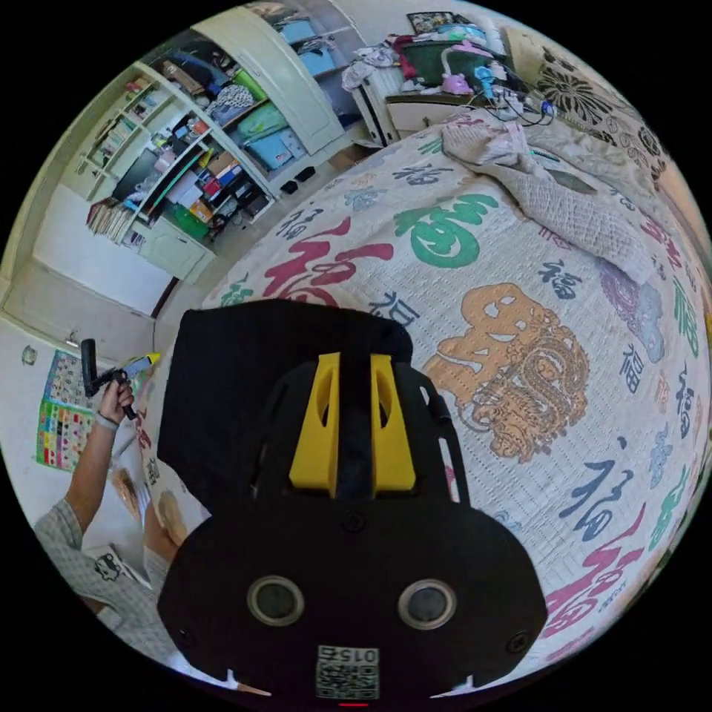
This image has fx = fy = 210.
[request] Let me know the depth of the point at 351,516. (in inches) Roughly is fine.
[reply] 2 in
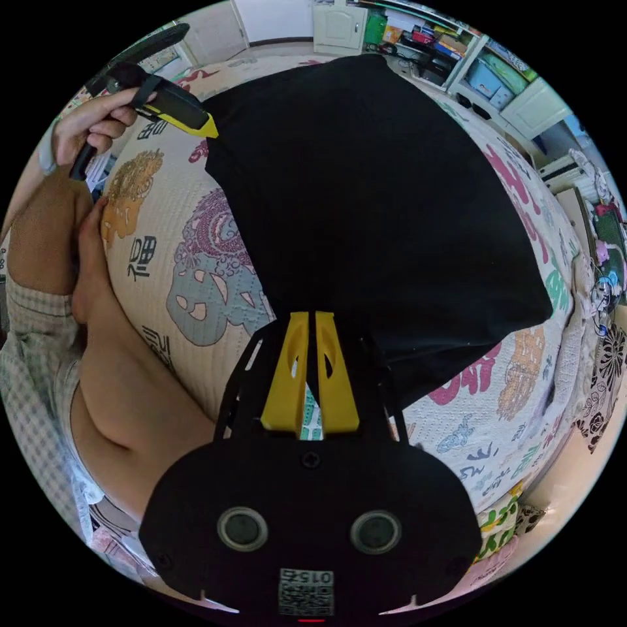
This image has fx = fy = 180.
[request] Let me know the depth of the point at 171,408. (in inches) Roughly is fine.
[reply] 7 in
